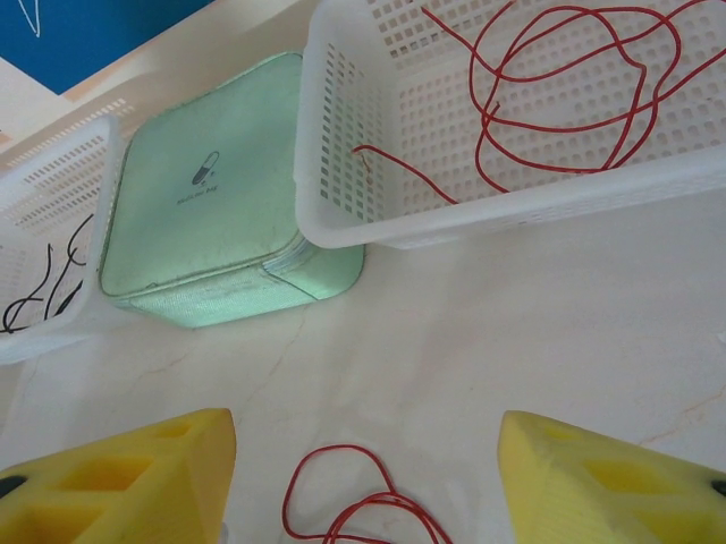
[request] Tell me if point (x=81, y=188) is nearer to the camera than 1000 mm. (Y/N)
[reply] Y.
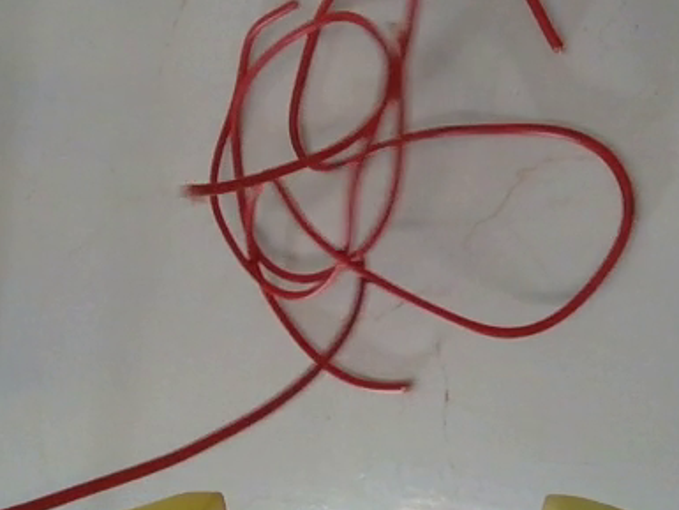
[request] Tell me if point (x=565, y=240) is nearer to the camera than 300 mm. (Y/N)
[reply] Y.
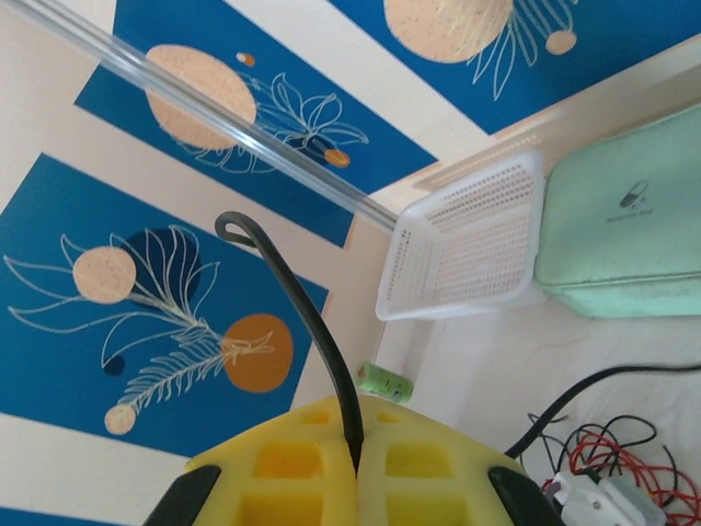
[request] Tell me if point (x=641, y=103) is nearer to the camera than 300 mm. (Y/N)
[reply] N.
